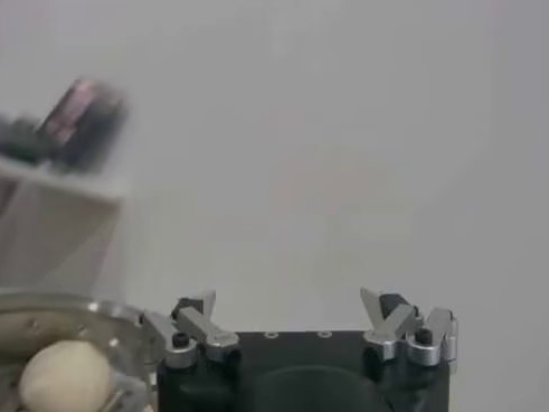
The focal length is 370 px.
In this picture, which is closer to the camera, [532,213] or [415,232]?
[532,213]

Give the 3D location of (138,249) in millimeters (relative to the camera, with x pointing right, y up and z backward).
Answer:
(-335, -106, -905)

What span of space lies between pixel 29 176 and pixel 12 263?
0.37 m

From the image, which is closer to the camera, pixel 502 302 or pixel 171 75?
pixel 502 302

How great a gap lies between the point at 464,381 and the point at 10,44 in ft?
5.08

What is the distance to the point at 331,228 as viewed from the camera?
595 mm

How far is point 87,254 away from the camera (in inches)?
40.96

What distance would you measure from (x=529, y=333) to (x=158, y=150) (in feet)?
2.82

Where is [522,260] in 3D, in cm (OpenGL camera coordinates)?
(29.7, -6.5, -44.0)

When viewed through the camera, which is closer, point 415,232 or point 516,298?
point 516,298

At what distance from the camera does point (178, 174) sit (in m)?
0.89

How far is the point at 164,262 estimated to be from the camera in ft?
2.71

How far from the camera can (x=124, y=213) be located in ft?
3.23

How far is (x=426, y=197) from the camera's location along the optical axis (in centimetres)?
51.7

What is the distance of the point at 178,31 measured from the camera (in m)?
1.08

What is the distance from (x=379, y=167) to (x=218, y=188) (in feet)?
1.16

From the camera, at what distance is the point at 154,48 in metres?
1.13

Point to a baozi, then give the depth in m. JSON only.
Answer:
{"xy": [66, 374], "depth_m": 0.321}
